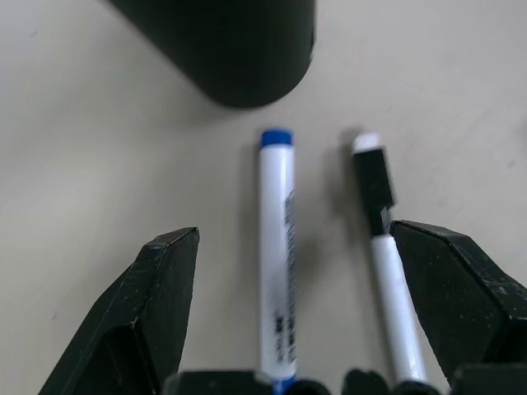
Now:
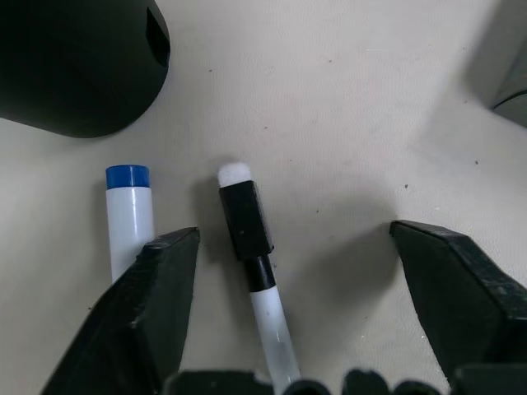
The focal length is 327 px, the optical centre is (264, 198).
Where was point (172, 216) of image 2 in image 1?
[309, 174]
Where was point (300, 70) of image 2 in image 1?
[422, 65]
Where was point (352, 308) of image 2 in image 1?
hidden
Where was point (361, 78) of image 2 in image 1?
[474, 73]
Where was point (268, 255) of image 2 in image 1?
[390, 210]
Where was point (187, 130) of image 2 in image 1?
[324, 108]
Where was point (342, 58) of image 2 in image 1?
[459, 56]
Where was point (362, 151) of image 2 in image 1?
[473, 132]
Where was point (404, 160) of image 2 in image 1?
[510, 142]
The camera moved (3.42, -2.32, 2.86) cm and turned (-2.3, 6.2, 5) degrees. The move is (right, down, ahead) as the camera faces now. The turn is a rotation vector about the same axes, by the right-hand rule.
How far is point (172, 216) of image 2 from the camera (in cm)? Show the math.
Match in image 1: (309, 174)
Lens distortion: small
With the camera's turn undone = (309, 174) rotated by (2.3, -6.2, -5) degrees = (271, 159)
Parallax in x = 271 - 172 = 99 px
Pixels from centre = 271 - 264 = 7 px
Depth = (focal length * move right - pixels from centre * move ahead) / parallax = (327 * 3.42 - 7 * 2.86) / 99 = (1118.34 - 20.02) / 99 = 1098.32 / 99 = 11.1 cm
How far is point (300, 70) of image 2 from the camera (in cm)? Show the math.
Match in image 1: (422, 65)
Lens distortion: small
With the camera's turn undone = (422, 65) rotated by (2.3, -6.2, -5) degrees = (371, 44)
Parallax in x = 371 - 300 = 71 px
Pixels from centre = 371 - 264 = 107 px
Depth = (focal length * move right - pixels from centre * move ahead) / parallax = (327 * 3.42 - 107 * 2.86) / 71 = (1118.34 - 306.02) / 71 = 812.32 / 71 = 11.4 cm
